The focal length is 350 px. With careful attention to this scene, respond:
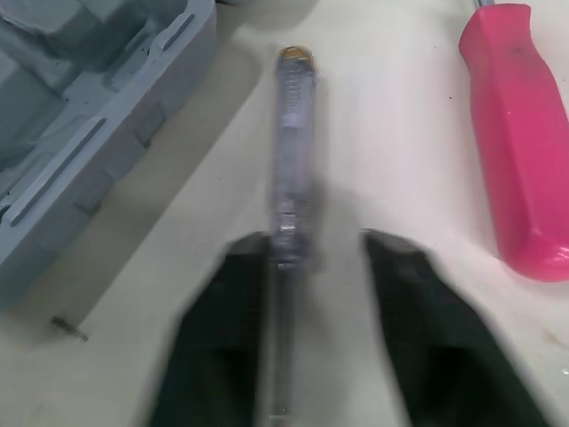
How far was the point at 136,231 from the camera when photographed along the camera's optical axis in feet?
0.332

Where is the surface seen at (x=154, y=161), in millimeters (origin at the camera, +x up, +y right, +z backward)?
(16, -40, -109)

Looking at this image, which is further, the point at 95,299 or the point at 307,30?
the point at 307,30

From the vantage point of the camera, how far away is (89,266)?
0.097m

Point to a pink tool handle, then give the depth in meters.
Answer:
(522, 143), 0.096 meters

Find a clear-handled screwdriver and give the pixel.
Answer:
(293,161)

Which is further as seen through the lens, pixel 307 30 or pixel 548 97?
pixel 307 30

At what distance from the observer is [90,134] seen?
87 millimetres

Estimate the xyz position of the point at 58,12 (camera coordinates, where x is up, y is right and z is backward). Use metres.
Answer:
(0.059, -0.066, -0.102)

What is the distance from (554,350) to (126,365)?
0.363 feet

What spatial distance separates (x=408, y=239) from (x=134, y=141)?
83mm

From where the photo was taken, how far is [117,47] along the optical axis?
0.120 metres

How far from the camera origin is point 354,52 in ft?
0.409

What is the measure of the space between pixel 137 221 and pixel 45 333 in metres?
0.037

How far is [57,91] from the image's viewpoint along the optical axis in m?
0.112

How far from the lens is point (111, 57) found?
0.120m

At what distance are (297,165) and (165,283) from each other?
49 millimetres

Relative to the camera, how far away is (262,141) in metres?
0.113
